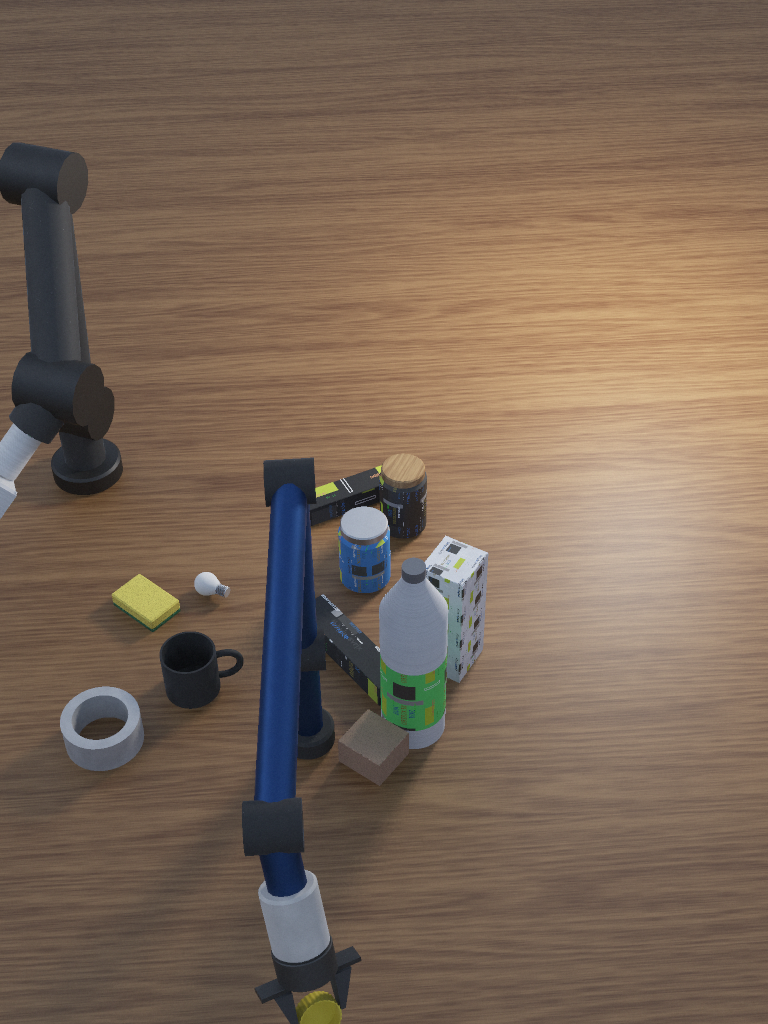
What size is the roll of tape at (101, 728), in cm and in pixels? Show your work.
True size ≈ 11.7 cm
Opposite edges: (93, 688), (110, 769)
Apparent size = √((110 - 93)² + (769 - 688)²) = 83 px
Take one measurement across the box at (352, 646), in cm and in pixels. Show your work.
True size ≈ 5.6 cm
Opposite edges: (336, 662), (364, 635)
Apparent size = √((364 - 336)² + (662 - 635)²) = 39 px
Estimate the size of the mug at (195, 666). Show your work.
True size ≈ 10.2 cm
Opposite edges: (176, 705), (210, 639)
Apparent size = √((210 - 176)² + (705 - 639)²) = 74 px
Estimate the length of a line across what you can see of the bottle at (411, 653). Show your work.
True size ≈ 8.5 cm
Opposite edges: (380, 653), (446, 653)
Apparent size = 446 - 380 = 66 px
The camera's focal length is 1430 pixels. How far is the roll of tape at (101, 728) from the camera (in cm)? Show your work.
Depth = focal length × true size / apparent size = 1430 × 11.7 / 83 = 201.6 cm
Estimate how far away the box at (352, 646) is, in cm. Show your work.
Depth = focal length × true size / apparent size = 1430 × 5.6 / 39 = 205.3 cm
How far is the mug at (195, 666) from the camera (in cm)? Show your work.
Depth = focal length × true size / apparent size = 1430 × 10.2 / 74 = 197.1 cm
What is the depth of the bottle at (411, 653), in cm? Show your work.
Depth = focal length × true size / apparent size = 1430 × 8.5 / 66 = 184.2 cm
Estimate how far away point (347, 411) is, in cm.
246.5
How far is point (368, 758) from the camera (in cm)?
187.4
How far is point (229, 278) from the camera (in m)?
2.761
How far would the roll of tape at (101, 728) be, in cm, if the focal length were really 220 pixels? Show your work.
Depth = focal length × true size / apparent size = 220 × 11.7 / 83 = 31.0 cm
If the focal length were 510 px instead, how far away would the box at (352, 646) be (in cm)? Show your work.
Depth = focal length × true size / apparent size = 510 × 5.6 / 39 = 73.2 cm
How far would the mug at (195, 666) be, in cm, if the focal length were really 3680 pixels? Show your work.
Depth = focal length × true size / apparent size = 3680 × 10.2 / 74 = 507.2 cm
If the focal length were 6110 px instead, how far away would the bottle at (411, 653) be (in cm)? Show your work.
Depth = focal length × true size / apparent size = 6110 × 8.5 / 66 = 786.9 cm
